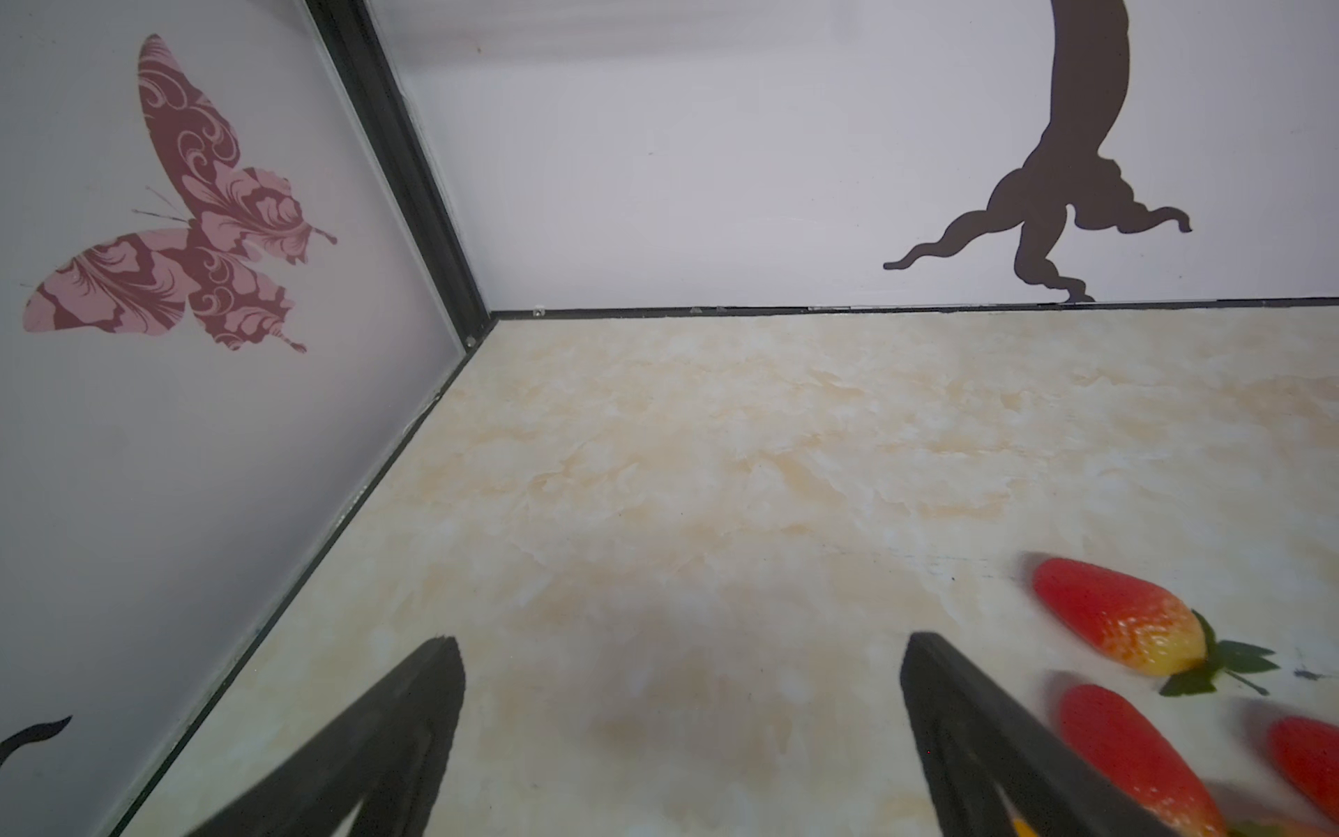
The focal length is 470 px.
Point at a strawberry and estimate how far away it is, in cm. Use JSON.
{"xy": [1137, 623], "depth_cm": 20.3}
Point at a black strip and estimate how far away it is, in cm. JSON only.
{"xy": [360, 79], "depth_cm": 40.8}
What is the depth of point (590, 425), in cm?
36.9
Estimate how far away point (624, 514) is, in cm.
30.5
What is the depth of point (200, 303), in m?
0.289
